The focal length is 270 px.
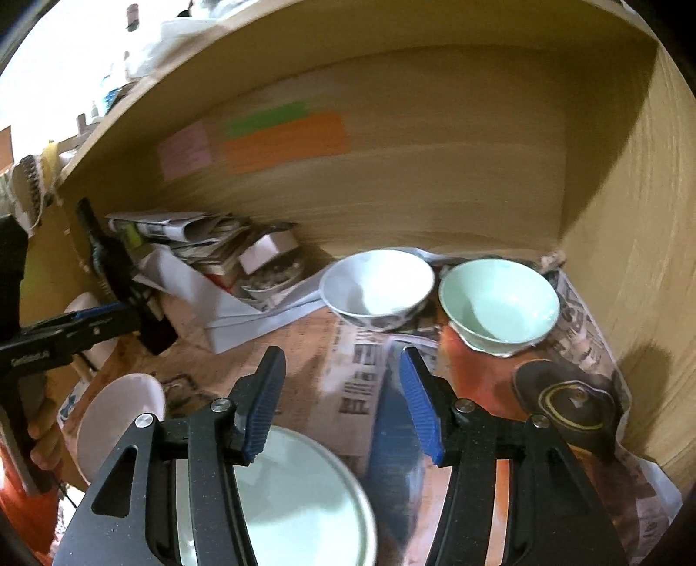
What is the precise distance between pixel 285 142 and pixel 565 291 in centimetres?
45.9

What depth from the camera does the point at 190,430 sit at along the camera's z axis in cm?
6.2

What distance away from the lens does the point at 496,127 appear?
0.849 ft

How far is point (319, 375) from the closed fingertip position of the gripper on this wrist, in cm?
16.6

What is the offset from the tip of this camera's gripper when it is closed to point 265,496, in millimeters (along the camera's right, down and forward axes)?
(-61, 135, 39)

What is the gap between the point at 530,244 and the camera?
0.33 m

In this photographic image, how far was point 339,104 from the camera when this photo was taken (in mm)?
299

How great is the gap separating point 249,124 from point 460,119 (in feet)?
0.99

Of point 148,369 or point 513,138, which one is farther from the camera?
point 148,369

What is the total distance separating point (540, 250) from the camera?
1.079 feet

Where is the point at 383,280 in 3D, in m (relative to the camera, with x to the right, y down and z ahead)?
(0.064, -0.013, 0.382)

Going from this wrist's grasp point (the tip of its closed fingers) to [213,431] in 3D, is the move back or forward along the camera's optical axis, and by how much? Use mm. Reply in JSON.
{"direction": "back", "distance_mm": 66}

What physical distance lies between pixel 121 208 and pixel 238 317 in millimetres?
364

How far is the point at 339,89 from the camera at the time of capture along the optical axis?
11.28 inches

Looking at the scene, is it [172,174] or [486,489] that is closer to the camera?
[486,489]

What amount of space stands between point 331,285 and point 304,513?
0.27 metres

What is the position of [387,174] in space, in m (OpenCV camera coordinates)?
(0.068, -0.158, 0.344)

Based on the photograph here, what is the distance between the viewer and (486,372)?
238 mm

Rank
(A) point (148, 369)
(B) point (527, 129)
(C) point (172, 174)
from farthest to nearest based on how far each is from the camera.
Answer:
1. (C) point (172, 174)
2. (A) point (148, 369)
3. (B) point (527, 129)

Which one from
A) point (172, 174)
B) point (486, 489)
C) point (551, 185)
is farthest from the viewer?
point (172, 174)

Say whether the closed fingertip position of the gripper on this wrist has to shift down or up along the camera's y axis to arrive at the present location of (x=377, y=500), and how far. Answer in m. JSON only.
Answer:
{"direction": "down", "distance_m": 0.125}

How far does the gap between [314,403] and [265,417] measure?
0.18 m

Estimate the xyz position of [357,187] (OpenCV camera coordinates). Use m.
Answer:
(0.028, -0.145, 0.367)

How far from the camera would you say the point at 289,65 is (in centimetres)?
24.0

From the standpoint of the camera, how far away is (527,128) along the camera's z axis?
0.793 feet

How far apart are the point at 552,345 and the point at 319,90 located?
43.5 cm

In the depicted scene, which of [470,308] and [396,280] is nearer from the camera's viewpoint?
[470,308]
